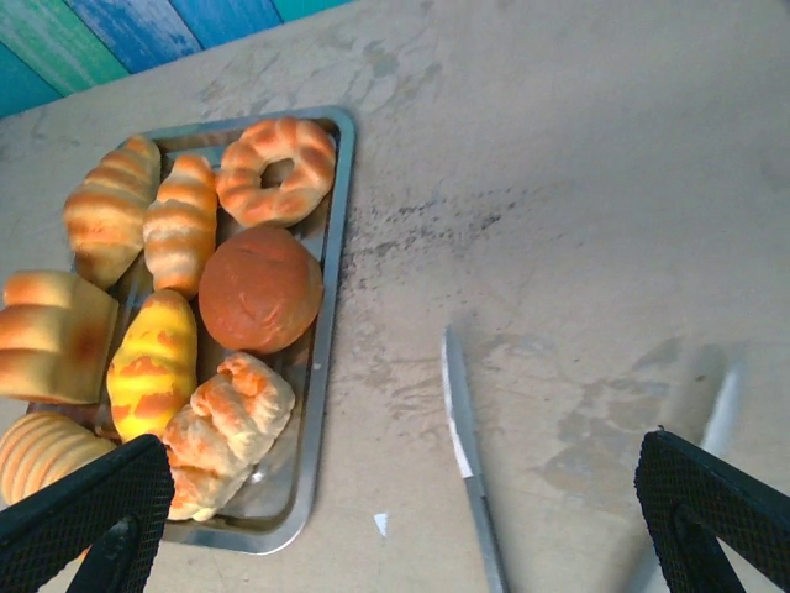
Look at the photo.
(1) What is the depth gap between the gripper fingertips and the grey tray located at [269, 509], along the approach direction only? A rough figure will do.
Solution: 15 centimetres from the fingertips.
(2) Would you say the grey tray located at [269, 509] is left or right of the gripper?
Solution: Left!
